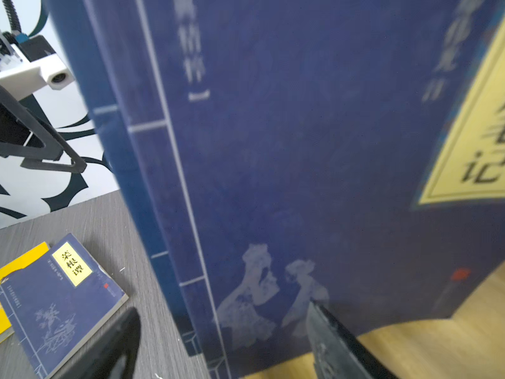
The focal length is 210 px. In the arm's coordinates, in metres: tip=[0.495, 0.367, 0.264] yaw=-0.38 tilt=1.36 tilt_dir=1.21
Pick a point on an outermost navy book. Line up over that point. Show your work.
Outermost navy book: pixel (296, 147)
Where the gripper would land: (223, 313)
Gap right in the image ~ 0.025 m
Gap up in the image ~ 0.010 m
Image right, in the arm's axes = (cos(yaw), sin(yaw)) = (cos(-0.38), sin(-0.38)) = (0.929, -0.371)
Image up, in the arm's axes = (-sin(yaw), cos(yaw)) = (0.371, 0.929)
Move = gap right * image right + gap up * image up = 0.025 * (0.929, -0.371) + 0.010 * (0.371, 0.929) = (0.027, 0.000) m
Goal = tip + move = (0.495, 0.367) + (0.027, 0.000) = (0.522, 0.367) m
Distance to move = sqrt(0.027**2 + 0.000**2) = 0.027 m
Lined up before moving (within 0.02 m)? 0.027 >= 0.02, so no
